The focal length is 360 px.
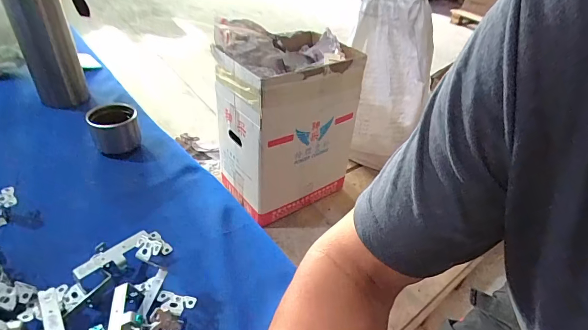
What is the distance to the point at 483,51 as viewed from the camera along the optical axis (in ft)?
0.662

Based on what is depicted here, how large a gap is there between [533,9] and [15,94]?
74.8cm

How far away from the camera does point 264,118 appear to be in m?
0.969

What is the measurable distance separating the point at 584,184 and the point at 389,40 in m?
1.300

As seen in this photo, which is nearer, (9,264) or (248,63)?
(9,264)

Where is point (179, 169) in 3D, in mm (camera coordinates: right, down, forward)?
(-156, 6, 493)

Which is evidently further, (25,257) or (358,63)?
(358,63)

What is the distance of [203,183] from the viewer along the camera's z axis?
18.78 inches

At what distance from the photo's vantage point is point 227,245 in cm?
40.0

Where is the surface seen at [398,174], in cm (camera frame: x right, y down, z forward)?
(7.6, 0.7, 26.4)

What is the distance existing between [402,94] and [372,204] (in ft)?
4.050

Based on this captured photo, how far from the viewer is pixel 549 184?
19.8 centimetres

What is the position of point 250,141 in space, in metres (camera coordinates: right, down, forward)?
(-0.128, -0.069, 1.073)

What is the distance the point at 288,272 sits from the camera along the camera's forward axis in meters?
0.376

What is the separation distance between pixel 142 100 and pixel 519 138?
94.34 inches

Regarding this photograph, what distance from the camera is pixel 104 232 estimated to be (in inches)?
15.31

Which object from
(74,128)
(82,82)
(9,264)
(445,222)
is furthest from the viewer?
(82,82)

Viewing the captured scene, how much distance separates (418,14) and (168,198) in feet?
3.863

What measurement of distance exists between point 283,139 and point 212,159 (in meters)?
0.748

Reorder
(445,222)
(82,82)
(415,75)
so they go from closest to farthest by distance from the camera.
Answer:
(445,222)
(82,82)
(415,75)

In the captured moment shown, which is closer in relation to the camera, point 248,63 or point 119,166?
point 119,166

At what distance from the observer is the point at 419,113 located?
1398 millimetres

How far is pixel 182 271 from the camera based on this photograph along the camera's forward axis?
0.369m
